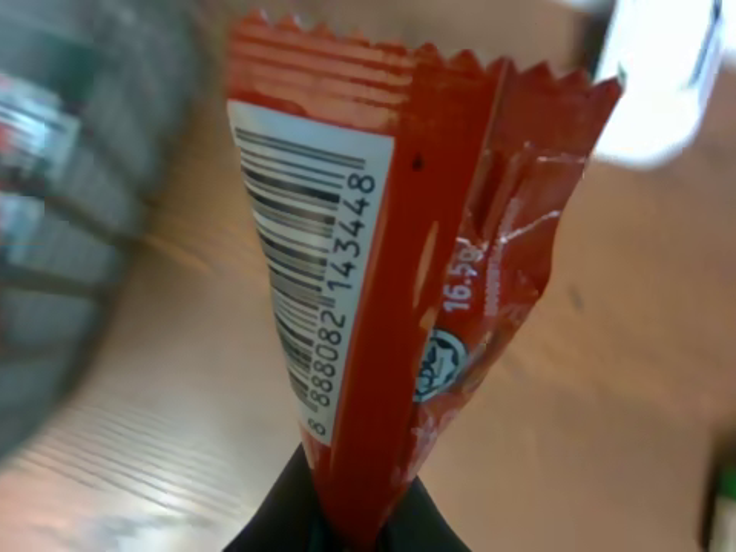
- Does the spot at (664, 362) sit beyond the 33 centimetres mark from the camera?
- Yes.
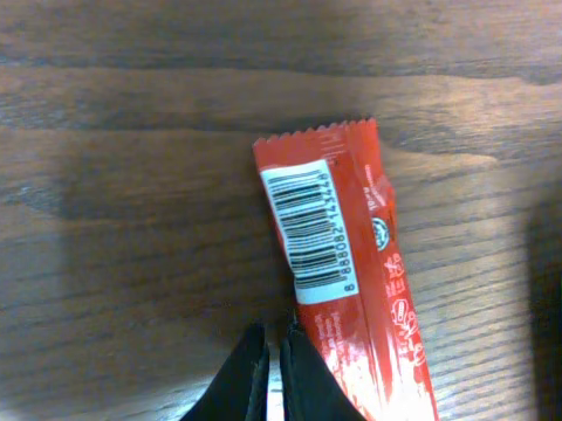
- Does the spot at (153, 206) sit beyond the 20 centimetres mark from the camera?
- No.
